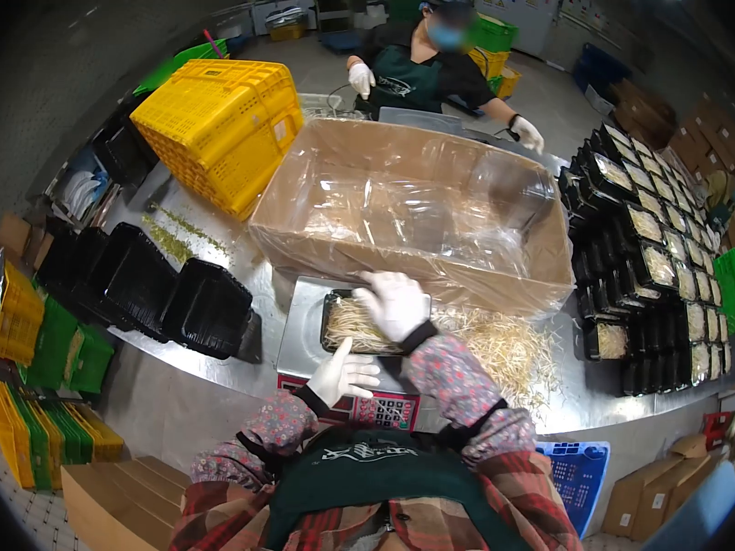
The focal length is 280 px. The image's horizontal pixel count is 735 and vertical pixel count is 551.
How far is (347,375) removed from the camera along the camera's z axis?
0.487 meters

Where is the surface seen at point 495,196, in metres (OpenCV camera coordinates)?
(0.414, -0.256, 0.826)

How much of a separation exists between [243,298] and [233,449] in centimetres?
35.1

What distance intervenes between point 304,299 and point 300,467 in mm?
363

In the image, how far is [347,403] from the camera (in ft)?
1.783

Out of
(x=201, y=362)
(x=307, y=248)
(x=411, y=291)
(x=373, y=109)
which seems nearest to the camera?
(x=411, y=291)

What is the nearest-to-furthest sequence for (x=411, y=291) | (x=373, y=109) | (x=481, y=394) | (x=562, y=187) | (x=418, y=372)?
(x=481, y=394) < (x=418, y=372) < (x=411, y=291) < (x=562, y=187) < (x=373, y=109)

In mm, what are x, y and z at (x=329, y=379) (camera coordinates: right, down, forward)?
(-61, 167, 429)

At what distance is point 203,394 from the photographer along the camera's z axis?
4.311 feet

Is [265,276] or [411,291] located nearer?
[411,291]

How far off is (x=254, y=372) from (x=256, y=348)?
0.063 m

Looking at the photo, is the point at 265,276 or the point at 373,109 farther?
the point at 373,109

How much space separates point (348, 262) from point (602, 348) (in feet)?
2.509

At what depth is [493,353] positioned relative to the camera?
23.46 inches

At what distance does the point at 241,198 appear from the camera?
2.324ft

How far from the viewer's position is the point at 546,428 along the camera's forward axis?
1.816 feet

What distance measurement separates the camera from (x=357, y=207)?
0.808 metres

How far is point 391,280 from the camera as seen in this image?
46.2 cm

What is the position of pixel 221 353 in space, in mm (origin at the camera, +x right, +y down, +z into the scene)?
(-323, 172, 548)

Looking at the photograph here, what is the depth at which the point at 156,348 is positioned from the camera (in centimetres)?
62.4

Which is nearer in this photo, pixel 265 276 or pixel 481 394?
pixel 481 394

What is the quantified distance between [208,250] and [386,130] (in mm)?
631

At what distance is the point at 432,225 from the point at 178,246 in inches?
31.05
